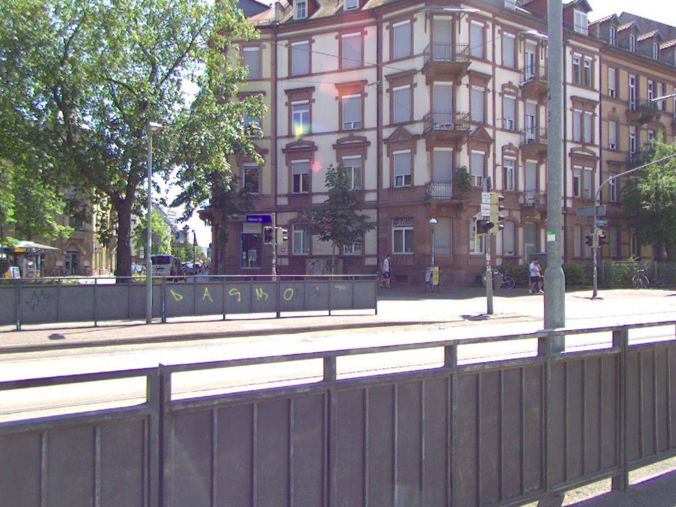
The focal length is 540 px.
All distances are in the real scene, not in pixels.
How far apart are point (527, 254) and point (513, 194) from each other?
3576mm

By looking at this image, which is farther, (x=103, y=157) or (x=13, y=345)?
(x=103, y=157)

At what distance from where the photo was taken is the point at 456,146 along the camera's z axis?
1219 inches

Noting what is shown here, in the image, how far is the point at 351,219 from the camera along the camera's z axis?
28.6 meters

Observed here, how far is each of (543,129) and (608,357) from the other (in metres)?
6.31

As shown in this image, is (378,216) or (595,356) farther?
(378,216)

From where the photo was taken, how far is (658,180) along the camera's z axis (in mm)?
35036

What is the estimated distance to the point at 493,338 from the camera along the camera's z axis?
10.4 metres

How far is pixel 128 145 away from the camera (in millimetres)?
16894

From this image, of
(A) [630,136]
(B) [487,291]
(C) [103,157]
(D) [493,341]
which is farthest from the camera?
(A) [630,136]

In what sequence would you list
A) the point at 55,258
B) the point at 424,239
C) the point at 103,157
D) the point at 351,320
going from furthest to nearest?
the point at 55,258 → the point at 424,239 → the point at 103,157 → the point at 351,320

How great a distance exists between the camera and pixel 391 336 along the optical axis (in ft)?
34.1

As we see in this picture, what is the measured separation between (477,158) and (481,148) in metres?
0.63

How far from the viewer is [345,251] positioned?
32774mm

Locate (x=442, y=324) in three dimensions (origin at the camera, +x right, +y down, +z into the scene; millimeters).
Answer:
(2337, 1539, 12383)

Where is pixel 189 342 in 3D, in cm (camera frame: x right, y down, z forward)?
(-265, 153, 935)

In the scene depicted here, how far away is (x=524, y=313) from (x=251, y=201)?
870 inches

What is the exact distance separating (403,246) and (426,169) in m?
4.42

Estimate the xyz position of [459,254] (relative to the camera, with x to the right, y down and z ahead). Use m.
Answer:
(6.80, 0.08, 31.11)

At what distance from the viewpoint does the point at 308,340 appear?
963 cm

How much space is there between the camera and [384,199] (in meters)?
31.8

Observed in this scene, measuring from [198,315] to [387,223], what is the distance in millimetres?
20788

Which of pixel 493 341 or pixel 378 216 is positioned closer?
pixel 493 341
